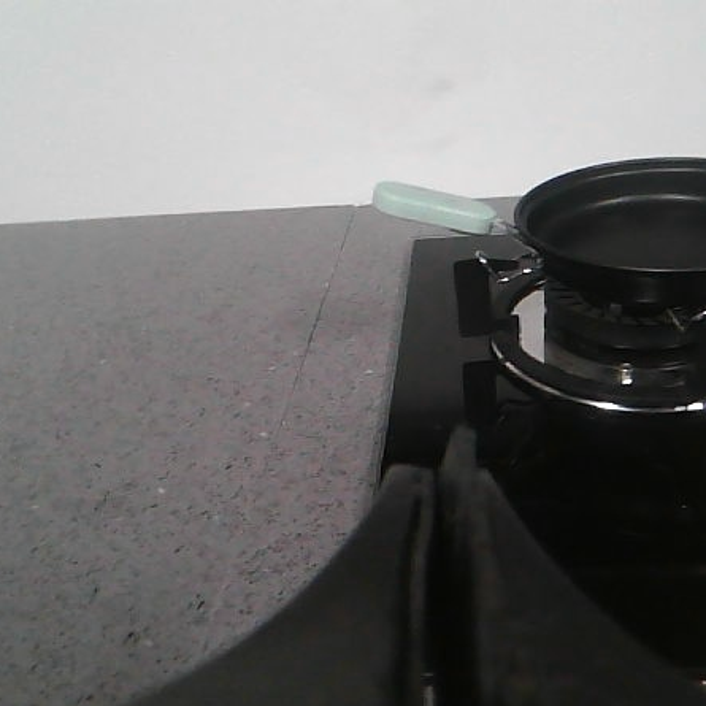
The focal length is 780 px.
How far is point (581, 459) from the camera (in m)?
0.380
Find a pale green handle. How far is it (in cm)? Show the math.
Position in the image: (422, 205)
Opposite edges: (373, 193), (493, 221)
Size in pixels = sqrt((493 - 373)^2 + (221 - 193)^2) = 123 px
Real size: about 6.3 cm
Depth = focal length * real size / size in pixels = 780 * 6.3 / 123 = 40.0 cm
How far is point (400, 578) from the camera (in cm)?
8.4
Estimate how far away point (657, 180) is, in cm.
50.0
